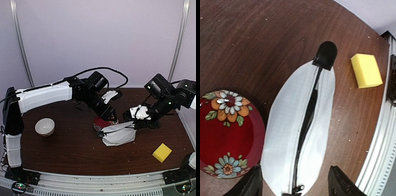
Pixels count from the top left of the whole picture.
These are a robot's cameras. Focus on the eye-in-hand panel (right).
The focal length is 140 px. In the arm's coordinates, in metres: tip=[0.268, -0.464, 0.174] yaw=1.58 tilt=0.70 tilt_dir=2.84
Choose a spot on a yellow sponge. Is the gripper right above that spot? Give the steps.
Yellow sponge: pixel (367, 70)
Going straight down, the gripper lands at: (280, 157)
Offset right in the picture ≈ 0.218 m
Offset up in the picture ≈ 0.179 m
Picture right, in the arm's axes = (cos(yaw), sin(yaw)) = (cos(1.58), sin(1.58)) = (-0.009, 1.000)
Picture up, in the arm's axes = (-sin(yaw), cos(yaw)) = (-1.000, -0.009)
Move = offset right × picture right + offset up × picture up = 0.218 × (-0.009, 1.000) + 0.179 × (-1.000, -0.009) = (-0.181, 0.216) m
Target = tip + move = (0.268, -0.464) + (-0.181, 0.216) = (0.087, -0.248) m
Distance to move = √((-0.181)² + 0.216²) = 0.282 m
Lined up (within 0.02 m)? 0.282 ≥ 0.02, so no
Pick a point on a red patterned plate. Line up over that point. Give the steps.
Red patterned plate: pixel (221, 137)
Going straight down, the gripper lands at: (280, 157)
Offset right in the picture ≈ -0.099 m
Offset up in the picture ≈ 0.020 m
Picture right, in the arm's axes = (cos(yaw), sin(yaw)) = (cos(1.58), sin(1.58)) = (-0.009, 1.000)
Picture up, in the arm's axes = (-sin(yaw), cos(yaw)) = (-1.000, -0.009)
Move = offset right × picture right + offset up × picture up = -0.099 × (-0.009, 1.000) + 0.020 × (-1.000, -0.009) = (-0.019, -0.099) m
Target = tip + move = (0.268, -0.464) + (-0.019, -0.099) = (0.249, -0.563) m
Distance to move = √((-0.019)² + (-0.099)²) = 0.101 m
Already lined up (within 0.02 m)? 0.101 ≥ 0.02, so no
